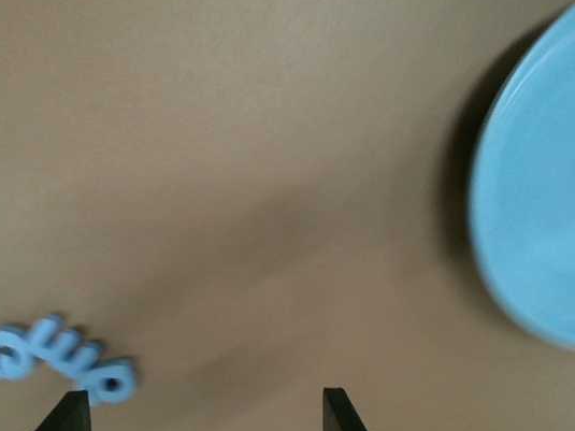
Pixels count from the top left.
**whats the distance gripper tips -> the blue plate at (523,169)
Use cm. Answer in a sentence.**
The blue plate is located 20.7 centimetres from the end effector's fingertips.

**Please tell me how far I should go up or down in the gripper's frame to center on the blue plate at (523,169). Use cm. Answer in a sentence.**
The up/down offset of the blue plate at (523,169) from the tool axis, in the gripper's own frame, is 9.4 centimetres up.

